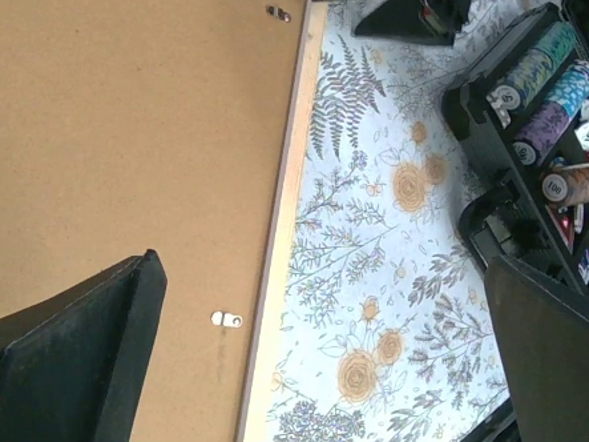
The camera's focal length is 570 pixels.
1. How far into the scene is the board at (31, 104), counting from the camera, in cm? Number only.
34.0
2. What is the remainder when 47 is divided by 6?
The remainder is 5.
3. Estimate depth: the spot at pixel (261, 369). Give it in cm. Number only.
40.8
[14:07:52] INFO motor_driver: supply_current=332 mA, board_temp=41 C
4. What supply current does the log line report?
332 mA
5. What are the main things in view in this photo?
A wood-framed board, a floral-patterned surface, a black container of batteries and dark gripper fingers.
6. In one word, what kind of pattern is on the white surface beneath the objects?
Floral
7. How far back from the lens is the spot at (290, 185), in cm? Number only.
43.5
8. The spot at pixel (161, 377) — depth, in cm? Number only.
37.2
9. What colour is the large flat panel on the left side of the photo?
The large flat panel is brown.
